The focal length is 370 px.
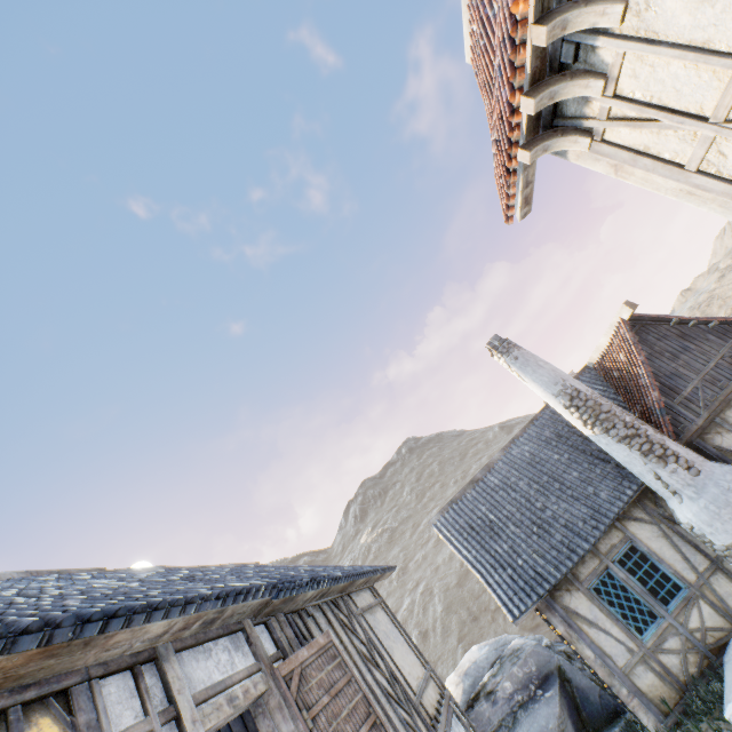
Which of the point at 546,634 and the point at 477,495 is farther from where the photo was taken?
the point at 546,634

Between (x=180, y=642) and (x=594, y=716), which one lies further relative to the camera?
(x=594, y=716)

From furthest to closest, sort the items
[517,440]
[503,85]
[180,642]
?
[517,440]
[503,85]
[180,642]

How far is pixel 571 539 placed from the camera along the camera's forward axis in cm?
887

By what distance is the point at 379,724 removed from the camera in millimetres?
4434

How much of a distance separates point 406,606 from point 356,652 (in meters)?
49.9

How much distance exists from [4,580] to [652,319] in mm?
14504

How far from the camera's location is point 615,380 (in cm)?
1113

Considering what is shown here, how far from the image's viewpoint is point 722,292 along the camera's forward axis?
4644cm

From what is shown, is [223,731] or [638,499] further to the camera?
[638,499]

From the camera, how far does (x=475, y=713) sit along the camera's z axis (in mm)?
9344

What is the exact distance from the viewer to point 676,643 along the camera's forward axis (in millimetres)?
7777

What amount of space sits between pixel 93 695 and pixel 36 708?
1.18 ft

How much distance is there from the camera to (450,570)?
4884cm

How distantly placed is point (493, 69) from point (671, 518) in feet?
33.3

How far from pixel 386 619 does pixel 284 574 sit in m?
4.50

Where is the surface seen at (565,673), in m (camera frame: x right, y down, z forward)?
(5.12, 7.88, 9.39)

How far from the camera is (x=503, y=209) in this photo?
4977 millimetres

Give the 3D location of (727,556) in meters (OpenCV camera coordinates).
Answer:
(7.44, 3.91, 7.52)

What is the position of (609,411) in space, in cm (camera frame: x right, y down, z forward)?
(596, 111, 897)

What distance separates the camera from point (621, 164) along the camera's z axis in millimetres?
3758

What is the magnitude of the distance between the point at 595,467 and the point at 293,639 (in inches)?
343

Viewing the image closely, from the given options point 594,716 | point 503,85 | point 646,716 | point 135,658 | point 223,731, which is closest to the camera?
point 135,658
